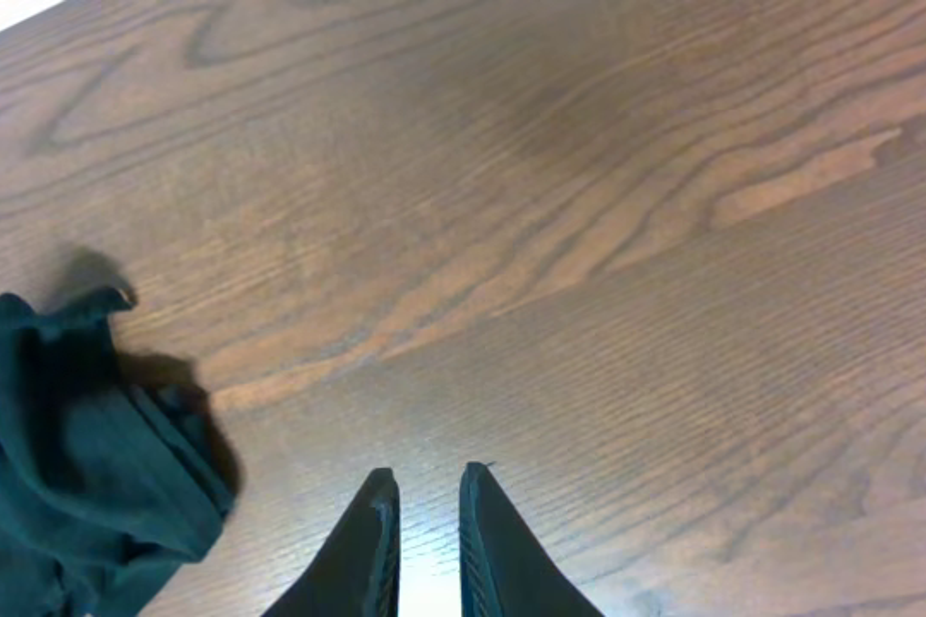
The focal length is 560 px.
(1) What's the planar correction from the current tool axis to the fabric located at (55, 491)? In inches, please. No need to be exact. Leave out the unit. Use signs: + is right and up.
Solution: (-8, -6)
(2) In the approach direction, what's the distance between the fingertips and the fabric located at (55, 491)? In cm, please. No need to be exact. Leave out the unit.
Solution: 17
